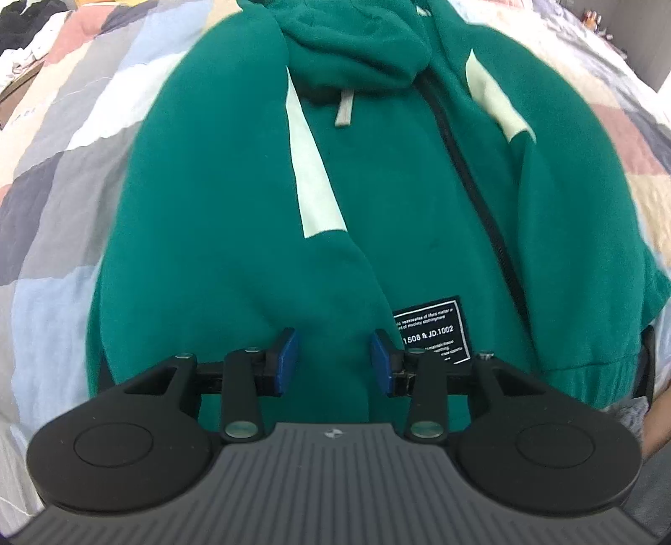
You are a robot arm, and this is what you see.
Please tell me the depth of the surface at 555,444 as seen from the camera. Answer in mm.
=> The camera is 46mm from the surface at 555,444.
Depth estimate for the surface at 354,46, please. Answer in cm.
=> Approximately 23.2cm.
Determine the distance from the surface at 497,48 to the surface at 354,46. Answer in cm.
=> My estimate is 20.8cm.
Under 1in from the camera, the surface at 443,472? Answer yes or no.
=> No
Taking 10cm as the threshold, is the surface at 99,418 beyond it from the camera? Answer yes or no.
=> No
